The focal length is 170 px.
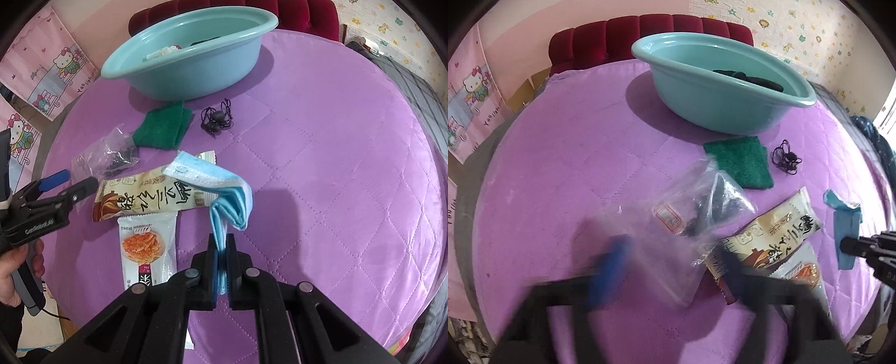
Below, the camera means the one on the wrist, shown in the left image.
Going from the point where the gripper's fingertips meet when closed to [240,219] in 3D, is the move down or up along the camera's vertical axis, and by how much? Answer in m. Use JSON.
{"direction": "up", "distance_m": 0.021}

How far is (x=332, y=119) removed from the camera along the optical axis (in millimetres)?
159

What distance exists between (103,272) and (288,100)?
31.1 centimetres

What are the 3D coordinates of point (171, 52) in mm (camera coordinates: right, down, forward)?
(-44, -125, 110)

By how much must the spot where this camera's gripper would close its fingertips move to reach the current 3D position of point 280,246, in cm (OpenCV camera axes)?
(4.9, 0.7, 0.6)

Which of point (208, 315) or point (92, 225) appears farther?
point (92, 225)

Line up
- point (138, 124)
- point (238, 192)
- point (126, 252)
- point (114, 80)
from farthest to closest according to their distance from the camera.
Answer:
point (114, 80) > point (138, 124) > point (126, 252) > point (238, 192)

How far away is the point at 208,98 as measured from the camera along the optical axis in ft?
0.677

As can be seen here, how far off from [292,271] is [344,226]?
0.205 feet

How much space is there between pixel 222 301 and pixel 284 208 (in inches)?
3.93

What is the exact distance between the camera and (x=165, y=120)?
0.633ft

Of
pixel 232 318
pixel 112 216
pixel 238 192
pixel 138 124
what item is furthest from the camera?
pixel 138 124

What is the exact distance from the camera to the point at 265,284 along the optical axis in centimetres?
6.4

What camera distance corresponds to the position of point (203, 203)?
155mm

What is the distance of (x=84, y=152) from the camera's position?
0.562ft

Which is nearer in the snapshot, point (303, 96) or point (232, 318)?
point (232, 318)

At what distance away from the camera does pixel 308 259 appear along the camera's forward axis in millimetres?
126

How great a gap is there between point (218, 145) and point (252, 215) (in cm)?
8.2

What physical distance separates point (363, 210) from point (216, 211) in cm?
14.2

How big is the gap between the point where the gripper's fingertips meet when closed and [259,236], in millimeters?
34

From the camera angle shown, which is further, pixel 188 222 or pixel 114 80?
pixel 114 80

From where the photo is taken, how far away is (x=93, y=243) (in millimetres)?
172

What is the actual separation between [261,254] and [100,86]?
515mm

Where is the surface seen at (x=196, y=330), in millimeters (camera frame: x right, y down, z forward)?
(-23, 130, 125)

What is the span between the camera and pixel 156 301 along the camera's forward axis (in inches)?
2.32

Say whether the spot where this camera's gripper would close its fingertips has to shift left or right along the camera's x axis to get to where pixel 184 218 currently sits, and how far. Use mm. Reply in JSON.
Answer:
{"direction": "left", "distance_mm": 36}

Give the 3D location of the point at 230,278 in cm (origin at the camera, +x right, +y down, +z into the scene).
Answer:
(0.4, 3.8, 7.2)
